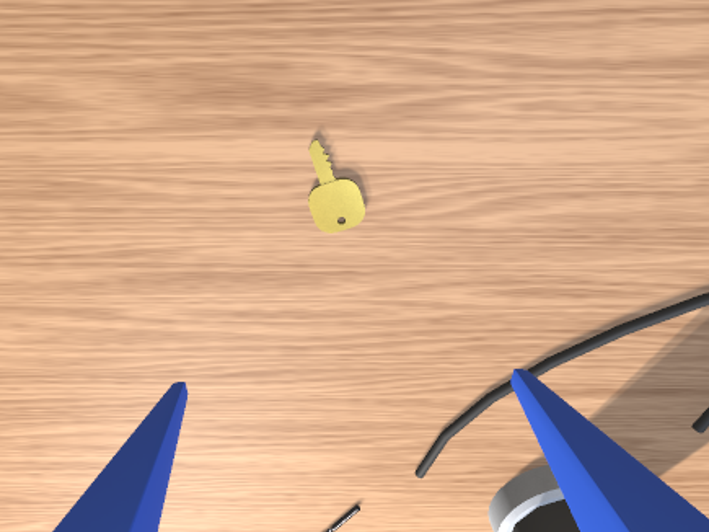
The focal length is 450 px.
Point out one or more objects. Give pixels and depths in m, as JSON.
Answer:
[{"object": "key", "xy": [333, 196], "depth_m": 0.209}]

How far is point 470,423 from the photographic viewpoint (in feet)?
0.956

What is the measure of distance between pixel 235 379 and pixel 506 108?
199 millimetres

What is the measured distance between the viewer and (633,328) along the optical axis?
259 millimetres

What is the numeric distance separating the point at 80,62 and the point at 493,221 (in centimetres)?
19.7

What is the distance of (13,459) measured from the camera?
273mm

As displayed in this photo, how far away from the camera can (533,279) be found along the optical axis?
245mm

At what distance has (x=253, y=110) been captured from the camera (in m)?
0.190

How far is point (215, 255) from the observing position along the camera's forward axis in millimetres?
220

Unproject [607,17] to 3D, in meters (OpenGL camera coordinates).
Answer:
(0.098, 0.099, -0.190)

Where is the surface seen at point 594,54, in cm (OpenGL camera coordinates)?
(9.7, 8.7, -19.6)

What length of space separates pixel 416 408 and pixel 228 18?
23.1cm

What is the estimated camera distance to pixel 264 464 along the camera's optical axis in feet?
0.965

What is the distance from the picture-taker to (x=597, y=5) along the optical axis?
0.614ft
